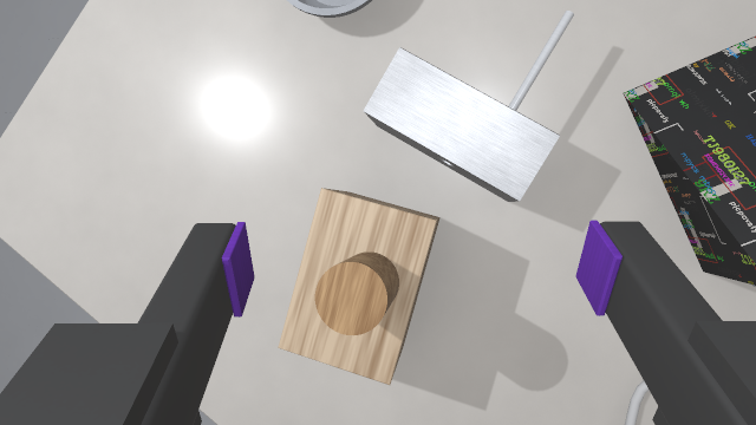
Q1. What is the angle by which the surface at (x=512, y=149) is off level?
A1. ~0°

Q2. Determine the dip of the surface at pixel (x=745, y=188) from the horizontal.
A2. ~30°

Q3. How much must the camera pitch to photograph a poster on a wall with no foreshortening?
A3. ~82°

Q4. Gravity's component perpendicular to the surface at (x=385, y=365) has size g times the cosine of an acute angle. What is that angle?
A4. ~0°

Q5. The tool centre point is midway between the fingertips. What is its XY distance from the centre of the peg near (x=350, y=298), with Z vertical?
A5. ~4.8cm

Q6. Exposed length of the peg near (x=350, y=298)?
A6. ~5.2cm

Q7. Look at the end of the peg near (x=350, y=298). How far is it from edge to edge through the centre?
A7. ~3.4cm

